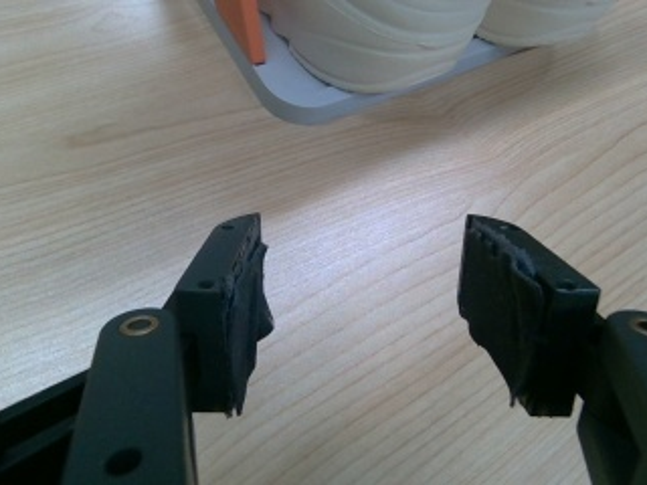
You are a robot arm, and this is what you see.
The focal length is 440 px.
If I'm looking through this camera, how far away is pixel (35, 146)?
17.1 cm
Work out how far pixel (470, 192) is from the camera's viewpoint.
20.9 cm
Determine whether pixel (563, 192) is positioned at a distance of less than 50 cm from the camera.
yes
